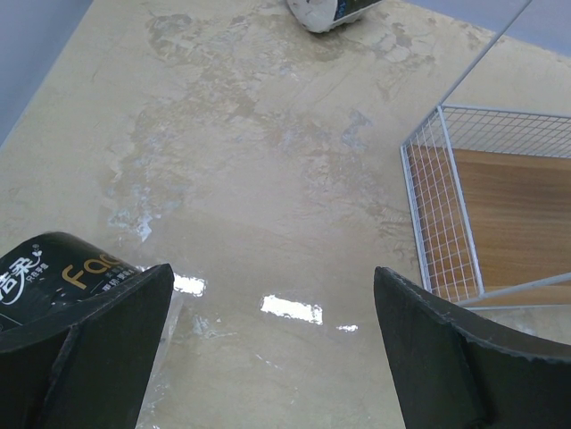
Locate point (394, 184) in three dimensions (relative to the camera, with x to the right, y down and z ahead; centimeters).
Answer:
(12.1, -3.8, 40.7)

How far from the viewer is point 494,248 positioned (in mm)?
387

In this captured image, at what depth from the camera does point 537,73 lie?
531mm

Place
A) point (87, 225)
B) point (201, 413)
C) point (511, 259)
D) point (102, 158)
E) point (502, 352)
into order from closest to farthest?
point (502, 352) < point (201, 413) < point (87, 225) < point (102, 158) < point (511, 259)

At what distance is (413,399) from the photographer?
10.4cm

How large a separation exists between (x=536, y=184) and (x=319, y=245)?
298mm

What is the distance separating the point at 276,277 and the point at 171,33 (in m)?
0.325

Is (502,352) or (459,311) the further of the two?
(459,311)

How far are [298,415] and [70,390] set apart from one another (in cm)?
26.7

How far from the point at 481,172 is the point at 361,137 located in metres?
0.154

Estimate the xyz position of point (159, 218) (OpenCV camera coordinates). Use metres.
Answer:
(-0.129, 0.001, 0.340)

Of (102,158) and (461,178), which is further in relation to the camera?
(461,178)

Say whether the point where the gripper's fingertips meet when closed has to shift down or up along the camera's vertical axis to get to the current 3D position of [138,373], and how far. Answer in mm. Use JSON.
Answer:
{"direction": "down", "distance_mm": 27}

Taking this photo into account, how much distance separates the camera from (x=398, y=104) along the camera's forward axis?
0.453m

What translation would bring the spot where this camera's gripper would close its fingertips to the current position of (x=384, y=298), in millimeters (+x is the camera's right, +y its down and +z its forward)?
(44, 6, -16)

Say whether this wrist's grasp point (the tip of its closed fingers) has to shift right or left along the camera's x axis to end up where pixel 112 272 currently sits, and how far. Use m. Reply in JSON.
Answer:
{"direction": "left", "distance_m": 0.115}

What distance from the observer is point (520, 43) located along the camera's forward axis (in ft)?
1.805

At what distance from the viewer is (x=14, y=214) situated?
12.44 inches

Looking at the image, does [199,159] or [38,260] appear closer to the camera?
[38,260]

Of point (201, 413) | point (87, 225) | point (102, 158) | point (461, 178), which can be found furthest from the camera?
point (461, 178)

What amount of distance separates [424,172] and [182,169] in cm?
27.4

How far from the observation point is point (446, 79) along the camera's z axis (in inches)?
19.21

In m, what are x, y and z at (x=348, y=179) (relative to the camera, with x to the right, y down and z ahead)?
(0.065, -0.044, 0.398)

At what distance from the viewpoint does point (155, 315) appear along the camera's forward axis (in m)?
0.129

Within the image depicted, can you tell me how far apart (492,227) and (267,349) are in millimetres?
288

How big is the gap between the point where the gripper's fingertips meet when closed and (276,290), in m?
0.195

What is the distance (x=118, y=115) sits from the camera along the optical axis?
37.1 centimetres
